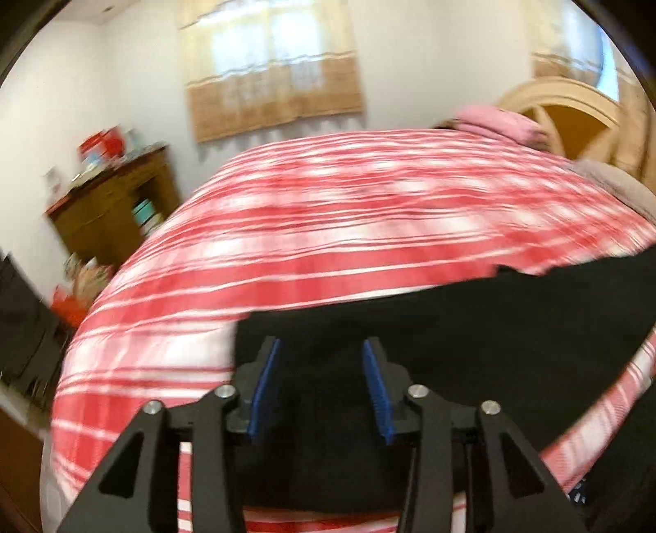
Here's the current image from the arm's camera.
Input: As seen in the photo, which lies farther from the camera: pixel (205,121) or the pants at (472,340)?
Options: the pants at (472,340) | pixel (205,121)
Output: pixel (205,121)
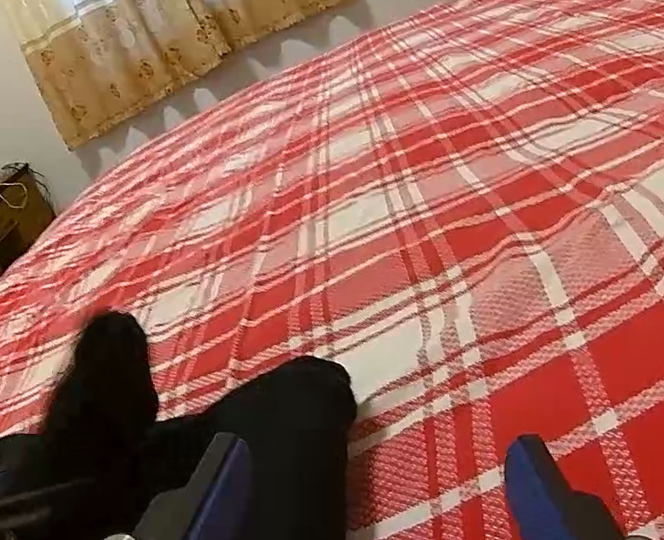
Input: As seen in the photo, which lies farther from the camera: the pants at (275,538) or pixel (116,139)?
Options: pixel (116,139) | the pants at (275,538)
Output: pixel (116,139)
